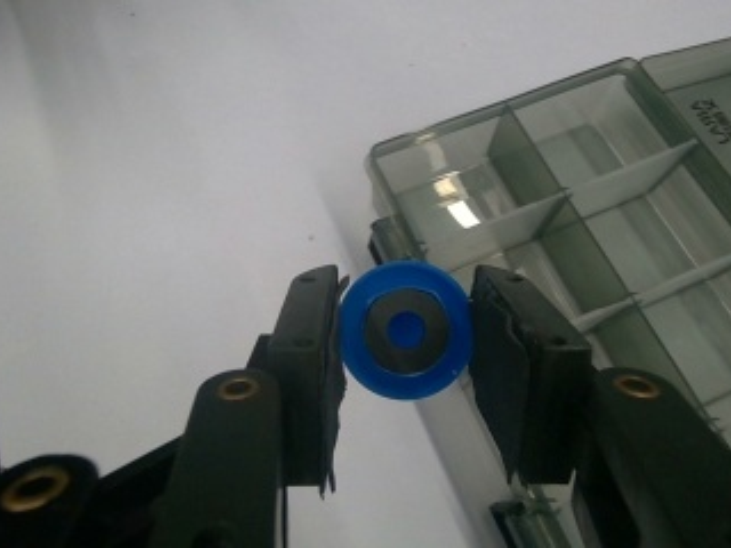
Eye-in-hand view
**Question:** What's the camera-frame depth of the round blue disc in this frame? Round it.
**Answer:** 3 inches

